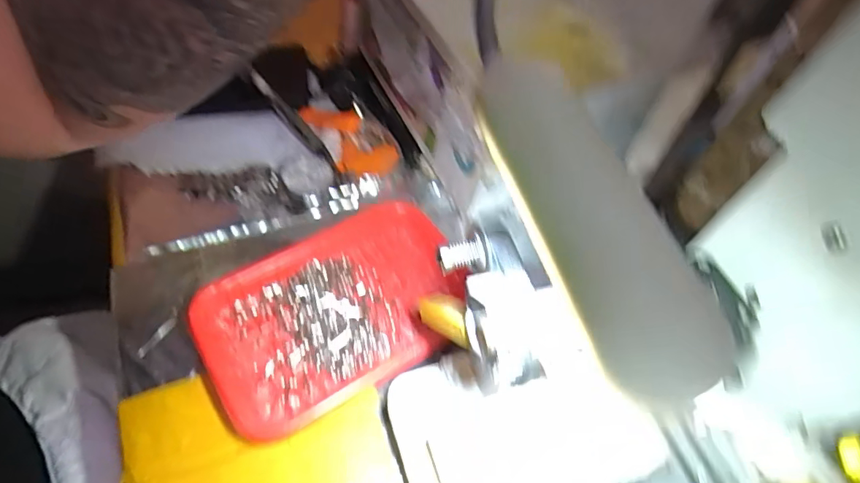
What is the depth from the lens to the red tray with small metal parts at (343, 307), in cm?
31.9
